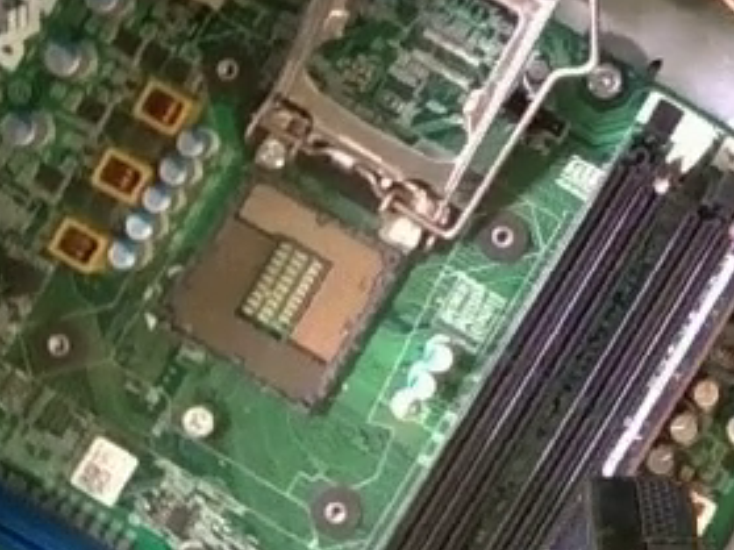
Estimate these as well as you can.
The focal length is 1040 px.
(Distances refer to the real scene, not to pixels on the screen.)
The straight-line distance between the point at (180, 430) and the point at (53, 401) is 3cm.
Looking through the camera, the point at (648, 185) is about 23cm away.
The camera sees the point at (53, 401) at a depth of 26cm.
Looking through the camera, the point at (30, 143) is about 25cm away.
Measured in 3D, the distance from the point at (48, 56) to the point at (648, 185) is 14cm.
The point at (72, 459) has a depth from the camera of 26cm.
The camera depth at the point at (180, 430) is 26cm.
